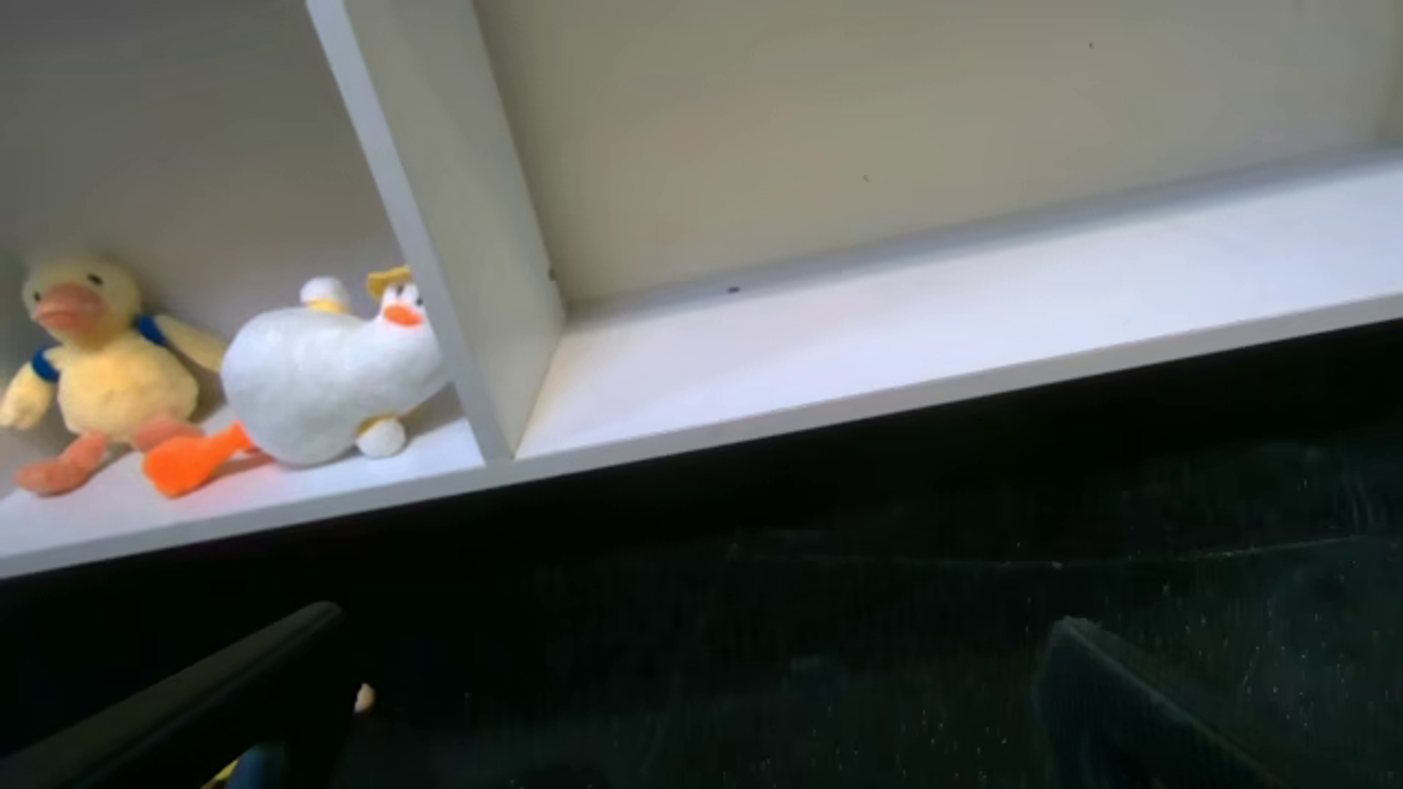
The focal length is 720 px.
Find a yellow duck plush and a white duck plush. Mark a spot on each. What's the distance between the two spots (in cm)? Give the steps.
Yellow duck plush: pixel (123, 384), depth ≈ 40.4 cm
White duck plush: pixel (329, 373), depth ≈ 33.3 cm
Offset across the image ≈ 15.4 cm
Depth offset = 40.4 - 33.3 = 7.1 cm
Straight-line distance = sqrt(offset across the image^2 + depth offset^2) = sqrt(15.4^2 + 7.1^2) = 17.0 cm
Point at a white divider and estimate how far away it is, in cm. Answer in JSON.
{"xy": [406, 51], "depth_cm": 28.7}
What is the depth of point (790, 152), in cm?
44.9
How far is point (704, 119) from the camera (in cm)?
43.8
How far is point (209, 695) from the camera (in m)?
0.072
